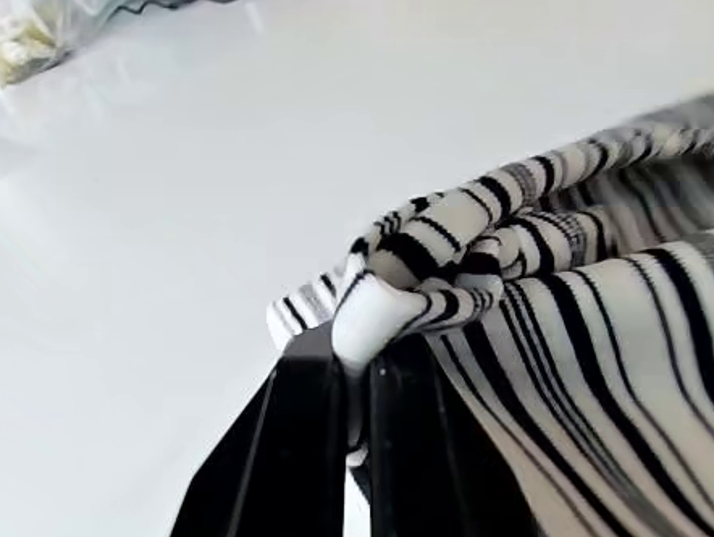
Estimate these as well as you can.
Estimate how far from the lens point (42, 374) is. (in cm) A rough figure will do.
About 24 centimetres.

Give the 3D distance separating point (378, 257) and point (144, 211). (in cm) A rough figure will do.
Estimated: 28 centimetres.

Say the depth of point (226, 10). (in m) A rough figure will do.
Depth: 0.61 metres.

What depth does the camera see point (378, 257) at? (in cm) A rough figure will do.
Close to 8 centimetres.

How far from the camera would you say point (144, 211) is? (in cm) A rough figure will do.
Maybe 32 centimetres.

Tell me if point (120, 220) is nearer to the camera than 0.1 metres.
No

